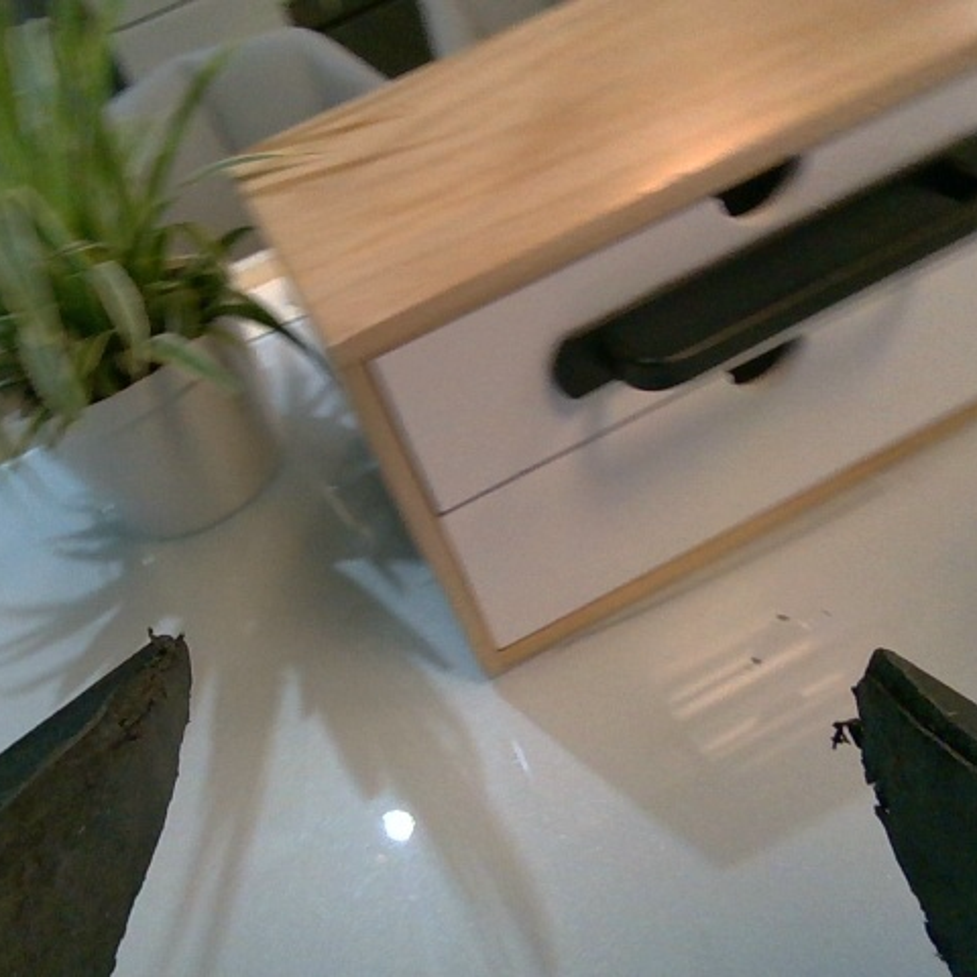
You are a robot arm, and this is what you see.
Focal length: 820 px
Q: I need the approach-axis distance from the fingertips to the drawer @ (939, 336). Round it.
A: Around 30 cm
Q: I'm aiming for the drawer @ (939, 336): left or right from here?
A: Right
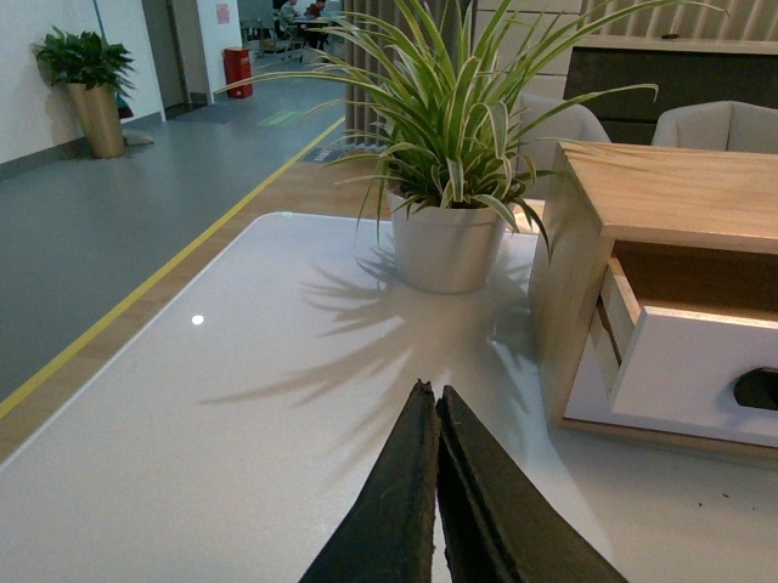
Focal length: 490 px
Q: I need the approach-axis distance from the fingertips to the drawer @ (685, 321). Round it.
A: Around 15 cm
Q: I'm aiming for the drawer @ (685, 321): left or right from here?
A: Right
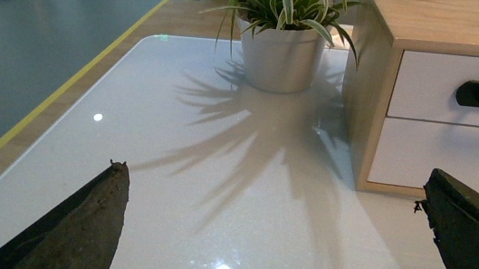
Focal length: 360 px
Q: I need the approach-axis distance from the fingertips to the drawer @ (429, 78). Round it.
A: Around 26 cm
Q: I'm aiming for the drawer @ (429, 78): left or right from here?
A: Right
